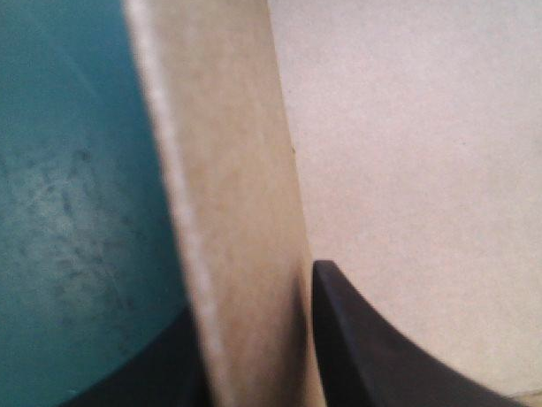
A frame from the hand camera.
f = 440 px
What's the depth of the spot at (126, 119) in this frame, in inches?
~6.1 inches
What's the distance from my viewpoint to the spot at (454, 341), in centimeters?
~18.6 centimeters
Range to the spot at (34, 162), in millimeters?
~156 millimeters
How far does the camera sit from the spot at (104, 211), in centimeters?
~16.2 centimeters
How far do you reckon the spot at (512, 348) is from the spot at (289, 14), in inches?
~6.4 inches
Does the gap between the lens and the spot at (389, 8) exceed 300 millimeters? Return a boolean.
false
